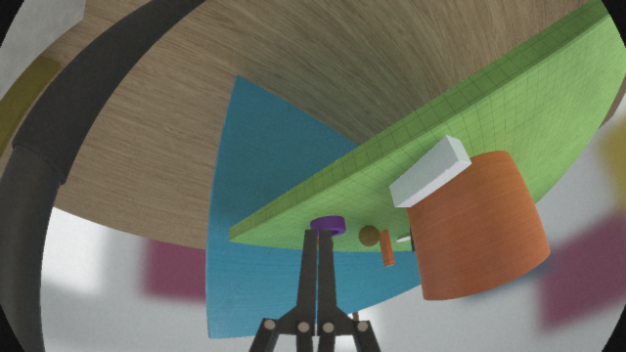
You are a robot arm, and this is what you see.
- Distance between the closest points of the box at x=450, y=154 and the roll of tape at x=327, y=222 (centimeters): 9.9 centimetres
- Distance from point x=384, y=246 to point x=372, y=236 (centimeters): 10.3 centimetres
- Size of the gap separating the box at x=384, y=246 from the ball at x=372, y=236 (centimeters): 5.8 centimetres
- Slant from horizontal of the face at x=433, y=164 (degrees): 90°
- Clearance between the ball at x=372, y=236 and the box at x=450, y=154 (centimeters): 13.7 centimetres
